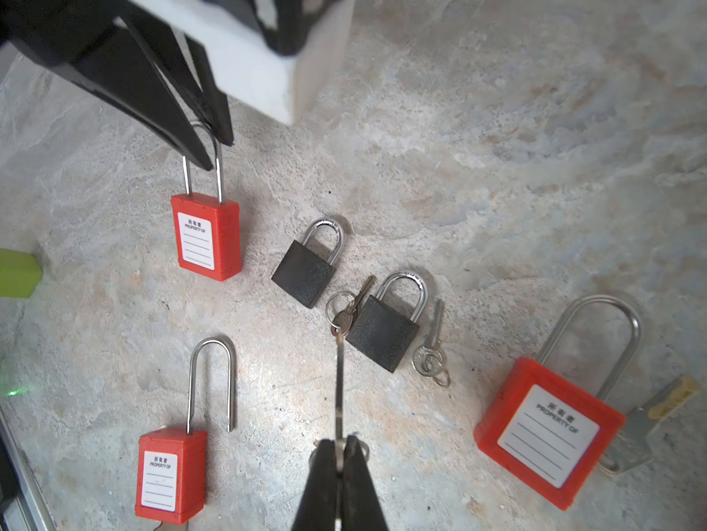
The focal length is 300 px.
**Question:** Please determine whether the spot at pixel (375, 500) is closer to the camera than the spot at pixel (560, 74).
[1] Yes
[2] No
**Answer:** 1

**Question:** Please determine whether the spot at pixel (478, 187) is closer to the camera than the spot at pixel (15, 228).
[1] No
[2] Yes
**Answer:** 2

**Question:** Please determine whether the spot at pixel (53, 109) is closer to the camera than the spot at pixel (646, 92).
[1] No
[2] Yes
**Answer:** 1

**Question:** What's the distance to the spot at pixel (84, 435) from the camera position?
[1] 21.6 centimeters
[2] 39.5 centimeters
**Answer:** 1

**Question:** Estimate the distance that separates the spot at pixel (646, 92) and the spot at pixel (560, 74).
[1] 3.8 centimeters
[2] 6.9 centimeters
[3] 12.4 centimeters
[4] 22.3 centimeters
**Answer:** 1

